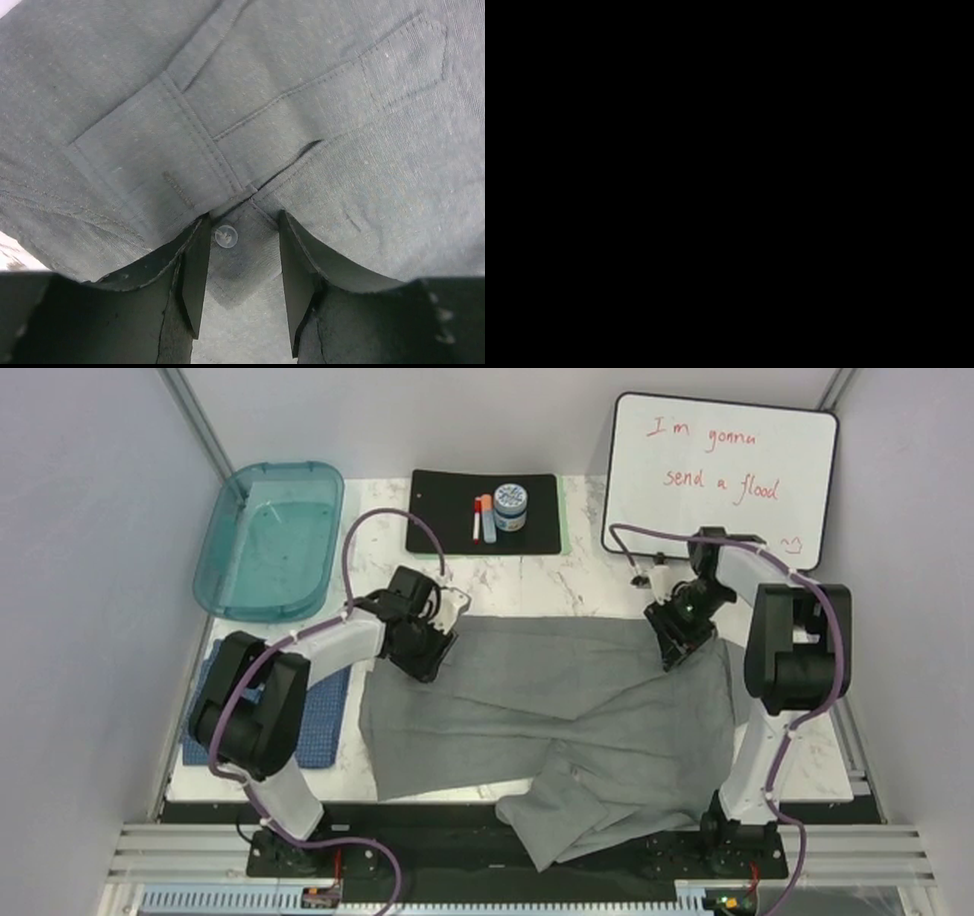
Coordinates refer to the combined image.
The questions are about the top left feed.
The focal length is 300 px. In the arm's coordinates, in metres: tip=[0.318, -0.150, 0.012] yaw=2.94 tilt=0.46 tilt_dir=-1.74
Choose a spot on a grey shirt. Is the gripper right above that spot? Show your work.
Grey shirt: pixel (152, 151)
Spot straight below the gripper: (243, 220)
Gap right in the image ≈ -0.038 m
Gap up in the image ≈ 0.038 m
Image right, in the arm's axes = (cos(yaw), sin(yaw)) = (cos(2.94), sin(2.94)) = (-0.980, 0.200)
Image up, in the arm's axes = (-sin(yaw), cos(yaw)) = (-0.200, -0.980)
Move = gap right * image right + gap up * image up = -0.038 * (-0.980, 0.200) + 0.038 * (-0.200, -0.980) = (0.030, -0.045) m
New position = tip + move = (0.318, -0.150) + (0.030, -0.045) = (0.348, -0.195) m
Distance to move = sqrt(0.030^2 + (-0.045)^2) = 0.054 m
Lined up (within 0.02 m)? 0.054 >= 0.02, so no
